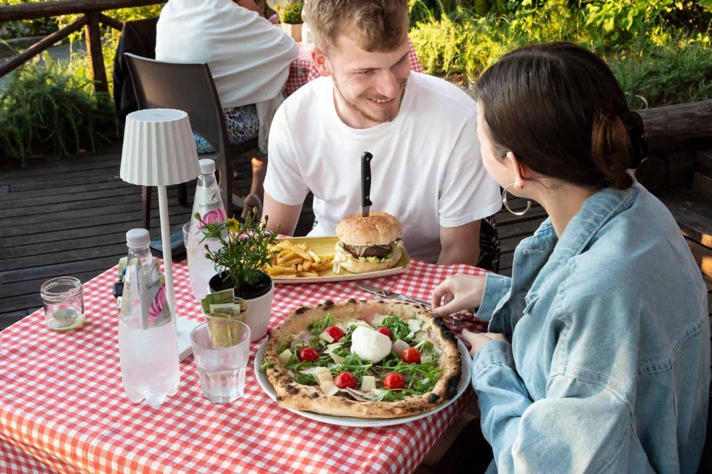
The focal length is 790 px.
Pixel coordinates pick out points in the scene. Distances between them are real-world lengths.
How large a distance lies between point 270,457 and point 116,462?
27 cm

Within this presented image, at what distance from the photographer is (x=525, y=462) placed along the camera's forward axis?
1.29 m

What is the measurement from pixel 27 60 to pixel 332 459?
5225 mm

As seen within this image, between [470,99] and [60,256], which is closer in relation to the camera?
[470,99]

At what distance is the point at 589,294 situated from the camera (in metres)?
1.28

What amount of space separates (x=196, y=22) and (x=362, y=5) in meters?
2.11

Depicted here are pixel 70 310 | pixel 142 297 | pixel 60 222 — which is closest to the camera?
pixel 142 297

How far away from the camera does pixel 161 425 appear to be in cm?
145

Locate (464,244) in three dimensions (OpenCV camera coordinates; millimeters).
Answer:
(313, 20, 2290)

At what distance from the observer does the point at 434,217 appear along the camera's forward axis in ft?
7.74

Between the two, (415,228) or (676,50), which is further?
(676,50)

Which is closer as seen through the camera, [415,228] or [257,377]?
[257,377]

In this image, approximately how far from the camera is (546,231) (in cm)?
167

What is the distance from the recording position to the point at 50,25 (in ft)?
43.5

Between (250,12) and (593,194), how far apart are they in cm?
290

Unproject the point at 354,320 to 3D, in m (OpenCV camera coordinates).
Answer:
(0.00, 0.18, 1.75)

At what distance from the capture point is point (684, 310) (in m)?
1.34

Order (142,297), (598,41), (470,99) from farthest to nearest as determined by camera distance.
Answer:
(598,41) → (470,99) → (142,297)

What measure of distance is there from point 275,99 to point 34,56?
8.03 feet

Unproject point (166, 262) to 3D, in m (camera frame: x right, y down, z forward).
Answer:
(-0.39, 0.05, 1.63)

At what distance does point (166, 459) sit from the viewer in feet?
4.45

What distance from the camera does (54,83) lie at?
5679 millimetres

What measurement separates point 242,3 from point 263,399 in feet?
11.7
